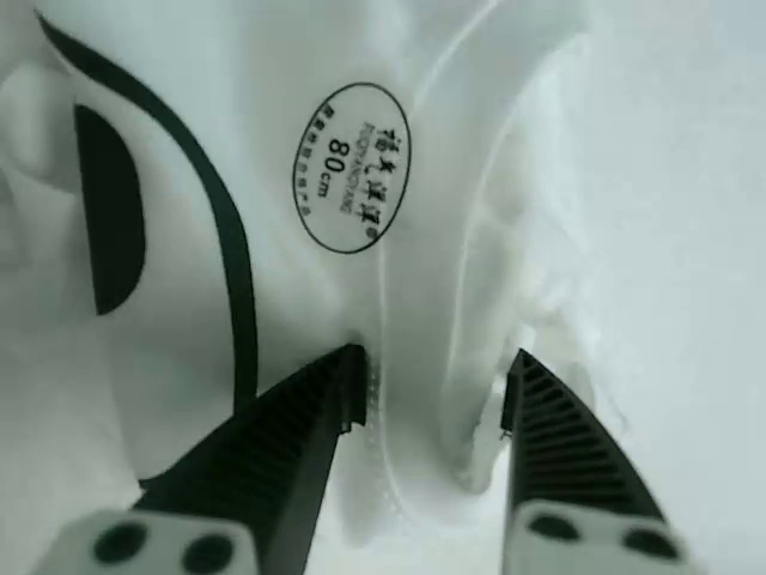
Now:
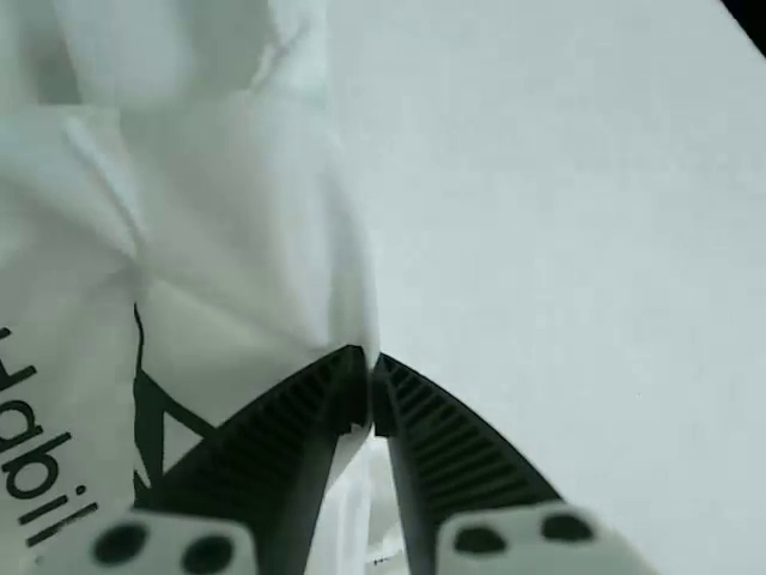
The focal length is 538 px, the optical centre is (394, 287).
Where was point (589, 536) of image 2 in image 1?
on the gripper
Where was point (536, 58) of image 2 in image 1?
out of view
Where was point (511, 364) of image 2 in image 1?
out of view
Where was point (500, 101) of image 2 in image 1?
out of view
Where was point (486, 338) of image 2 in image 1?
out of view
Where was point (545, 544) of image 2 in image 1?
on the gripper
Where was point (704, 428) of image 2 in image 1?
out of view
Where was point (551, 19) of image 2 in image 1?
out of view
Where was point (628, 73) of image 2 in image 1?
out of view
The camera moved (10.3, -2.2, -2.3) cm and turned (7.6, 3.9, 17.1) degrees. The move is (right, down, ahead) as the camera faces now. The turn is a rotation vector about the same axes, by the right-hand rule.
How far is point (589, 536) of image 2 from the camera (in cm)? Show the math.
Same point in image 1: it moves with the camera, so can't triangulate
Estimated depth ≈ 6.9 cm
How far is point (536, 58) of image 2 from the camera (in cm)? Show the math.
Same point in image 1: out of view, so can't triangulate
Estimated depth ≈ 20.6 cm
